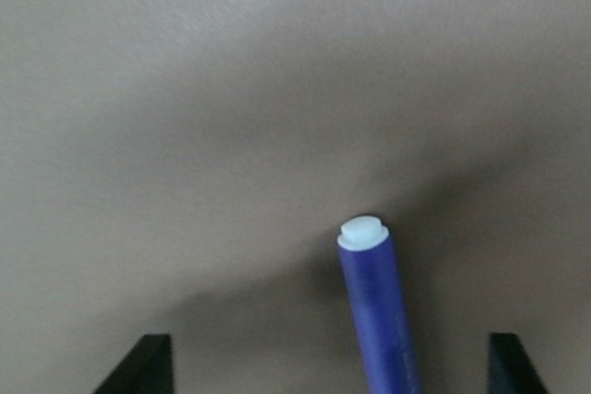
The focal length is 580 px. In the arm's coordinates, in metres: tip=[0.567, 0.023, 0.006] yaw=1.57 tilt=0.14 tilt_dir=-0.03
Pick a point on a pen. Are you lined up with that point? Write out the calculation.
Pen: at (386, 365)
Where the gripper would land: (333, 325)
Offset right in the image ≈ 0.016 m
Offset up in the image ≈ -0.007 m
Image right, in the arm's axes = (cos(yaw), sin(yaw)) = (cos(1.57), sin(1.57)) = (0.001, 1.000)
Image up, in the arm's axes = (-sin(yaw), cos(yaw)) = (-1.000, 0.001)
Move = offset right * image right + offset up * image up = 0.016 * (0.001, 1.000) + (-0.007) * (-1.000, 0.001) = (0.007, 0.016) m
New position = tip + move = (0.567, 0.023) + (0.007, 0.016) = (0.574, 0.039) m
Distance to move = sqrt(0.007^2 + 0.016^2) = 0.017 m
Lined up (within 0.02 m)? 0.017 < 0.02, so yes
